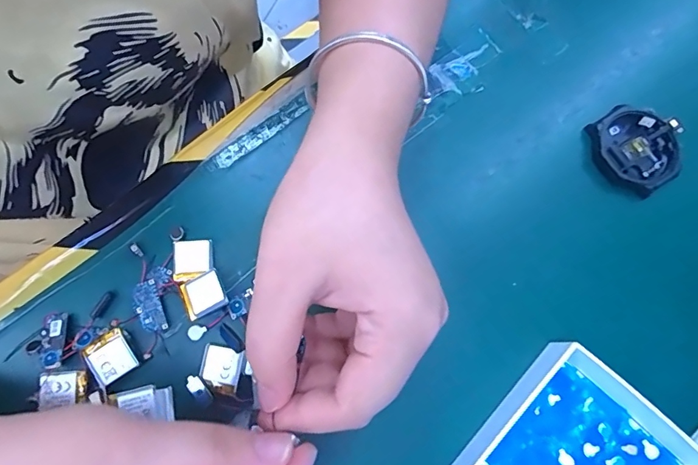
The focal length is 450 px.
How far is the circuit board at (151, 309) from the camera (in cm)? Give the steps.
Edges: (145, 280), (158, 332)
Physical span ~ 2.9 cm
Apparent span = sqrt((158 - 145)**2 + (332 - 280)**2) = 54 px
Depth = focal length * physical span / apparent span = 450 * 2.9 / 54 = 24.2 cm
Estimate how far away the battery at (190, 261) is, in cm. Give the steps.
Edges: (186, 240), (186, 281)
Physical span ~ 2.3 cm
Apparent span = 281 - 240 = 41 px
Depth = focal length * physical span / apparent span = 450 * 2.3 / 41 = 25.2 cm
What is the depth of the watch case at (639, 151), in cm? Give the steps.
Edges: (583, 129), (683, 129)
Physical span ~ 6.1 cm
Apparent span = 683 - 583 = 100 px
Depth = focal length * physical span / apparent span = 450 * 6.1 / 100 = 27.4 cm
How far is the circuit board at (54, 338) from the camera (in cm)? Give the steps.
Edges: (56, 313), (50, 370)
Physical span ~ 3.0 cm
Apparent span = sqrt((56 - 50)**2 + (370 - 313)**2) = 57 px
Depth = focal length * physical span / apparent span = 450 * 3.0 / 57 = 23.7 cm
